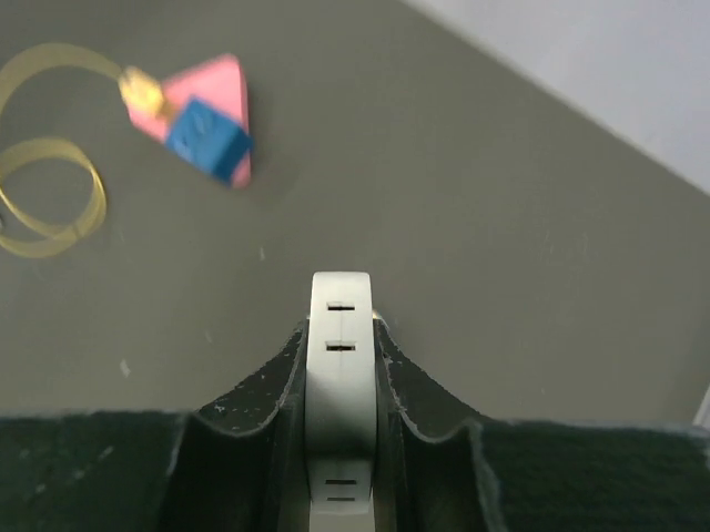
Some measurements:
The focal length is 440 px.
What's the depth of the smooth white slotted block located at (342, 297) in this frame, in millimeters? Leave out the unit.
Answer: 122
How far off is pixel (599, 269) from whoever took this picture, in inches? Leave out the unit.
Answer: 20.7
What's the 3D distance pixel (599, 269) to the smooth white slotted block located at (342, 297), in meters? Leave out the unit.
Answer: 0.504
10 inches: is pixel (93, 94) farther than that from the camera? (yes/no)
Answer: yes
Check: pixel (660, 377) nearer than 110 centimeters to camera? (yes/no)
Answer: yes
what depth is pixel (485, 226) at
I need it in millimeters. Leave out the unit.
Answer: 524
